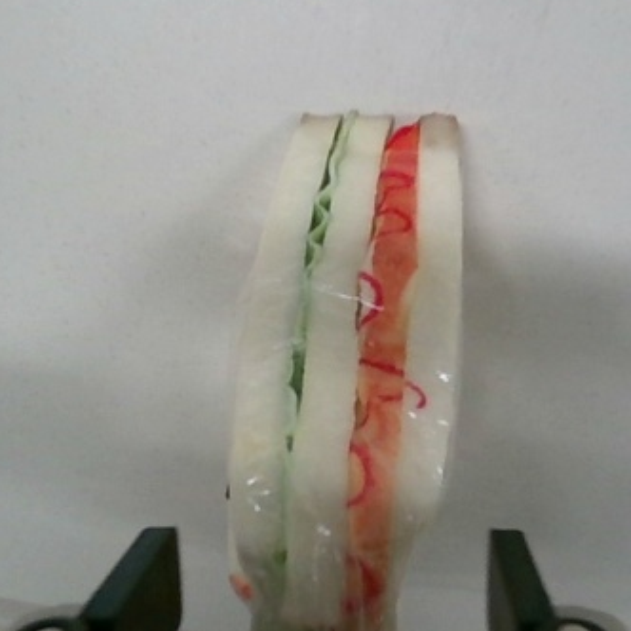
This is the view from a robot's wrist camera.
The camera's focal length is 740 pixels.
Question: From this vantage point, how far off is the sandwich? Round it.
Answer: 6in

